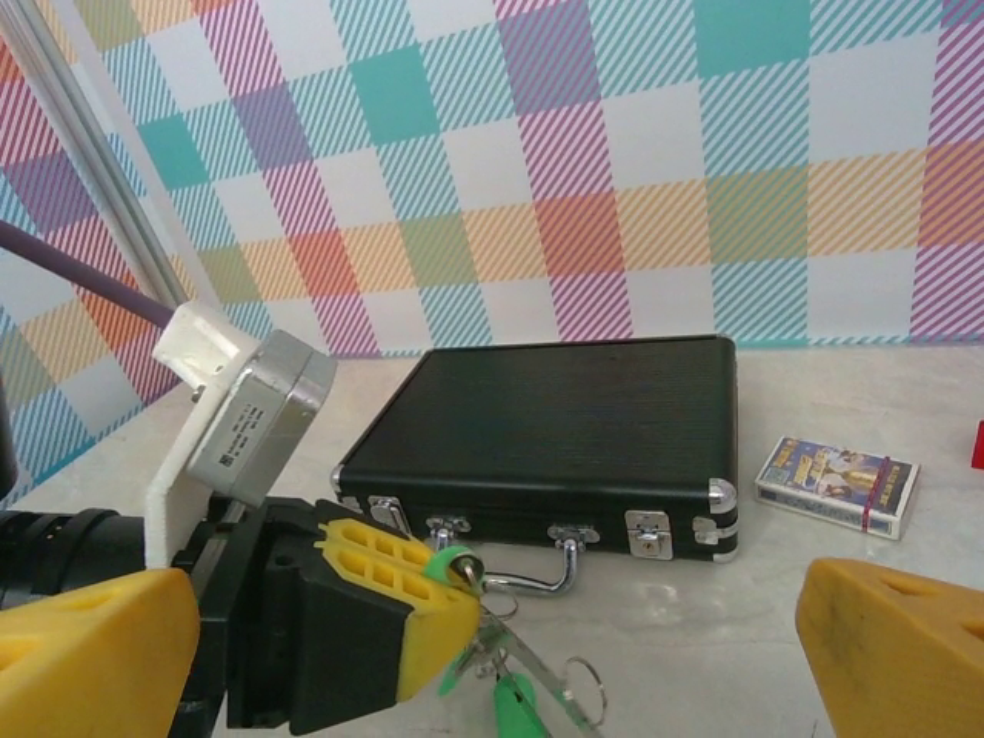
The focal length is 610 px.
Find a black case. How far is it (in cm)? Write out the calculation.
Pixel: (603, 438)
Edges: (352, 448), (735, 448)
Size in pixels = 735 − 352 = 383 px
Physical size ≈ 29.3 cm
Distance = focal length × physical size / size in pixels = 610 × 29.3 / 383 = 46.7 cm
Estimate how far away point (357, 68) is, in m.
0.65
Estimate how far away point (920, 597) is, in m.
0.07
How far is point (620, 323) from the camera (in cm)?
68.5
